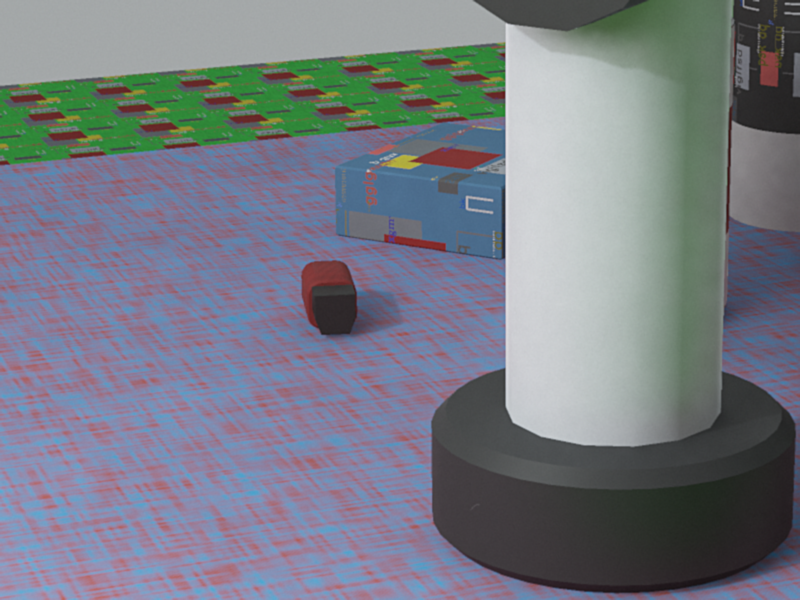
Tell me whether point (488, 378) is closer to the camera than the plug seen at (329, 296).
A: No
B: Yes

B: Yes

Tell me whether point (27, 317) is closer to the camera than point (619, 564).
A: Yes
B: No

B: No

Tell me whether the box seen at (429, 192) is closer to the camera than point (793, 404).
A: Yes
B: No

B: No

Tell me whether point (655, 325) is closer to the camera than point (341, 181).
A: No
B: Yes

B: Yes

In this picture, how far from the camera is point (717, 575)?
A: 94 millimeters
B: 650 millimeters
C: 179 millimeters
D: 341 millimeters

B: 650 millimeters

